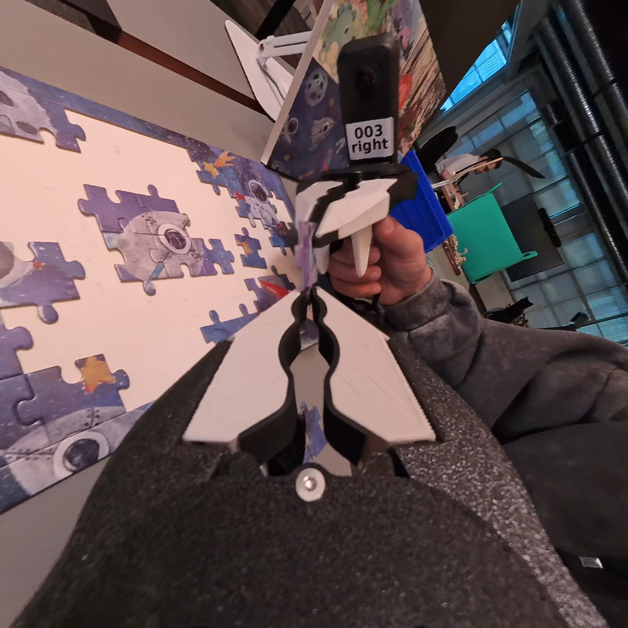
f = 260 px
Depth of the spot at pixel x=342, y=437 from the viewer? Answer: It's roughly 73 mm from the lens.
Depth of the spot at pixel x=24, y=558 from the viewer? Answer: It's roughly 95 mm from the lens.
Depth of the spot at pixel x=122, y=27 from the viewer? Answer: It's roughly 226 mm from the lens.
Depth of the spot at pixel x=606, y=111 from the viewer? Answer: It's roughly 3682 mm from the lens.
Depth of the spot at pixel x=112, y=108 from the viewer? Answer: It's roughly 190 mm from the lens.
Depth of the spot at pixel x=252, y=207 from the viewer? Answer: It's roughly 268 mm from the lens.
